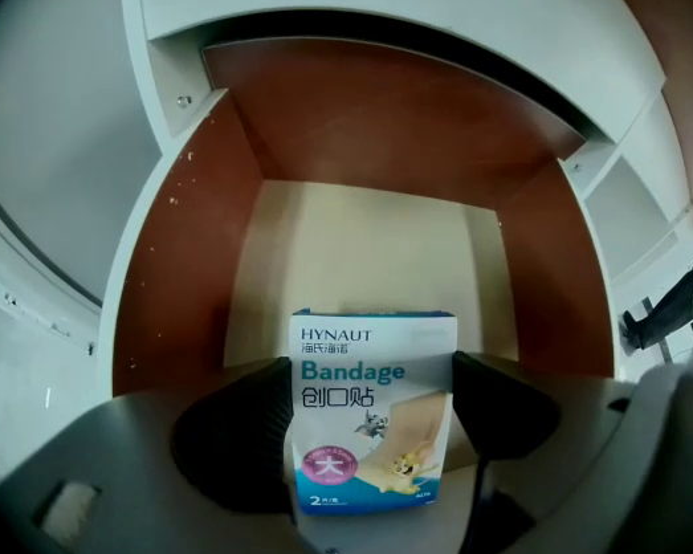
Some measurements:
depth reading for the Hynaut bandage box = 9.6 cm.
